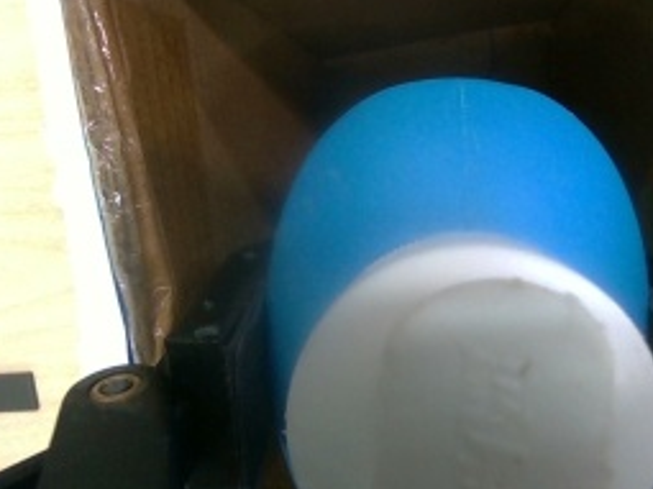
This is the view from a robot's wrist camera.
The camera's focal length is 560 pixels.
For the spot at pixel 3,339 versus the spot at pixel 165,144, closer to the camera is the spot at pixel 165,144.
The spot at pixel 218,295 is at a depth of 8.2 centimetres.
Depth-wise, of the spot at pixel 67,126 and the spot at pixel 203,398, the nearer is the spot at pixel 203,398.
